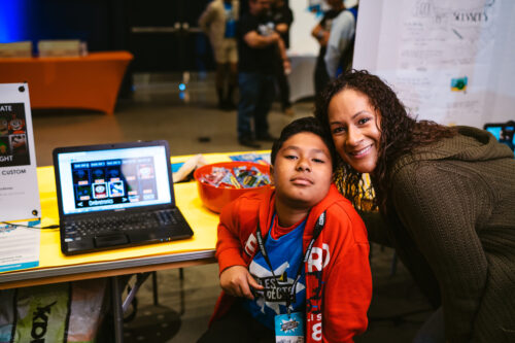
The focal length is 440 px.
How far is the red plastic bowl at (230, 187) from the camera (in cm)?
159.5
